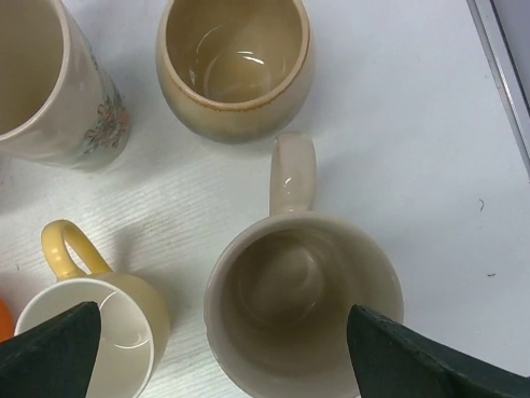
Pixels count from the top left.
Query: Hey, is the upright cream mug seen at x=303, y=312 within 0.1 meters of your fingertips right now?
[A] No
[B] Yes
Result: [A]
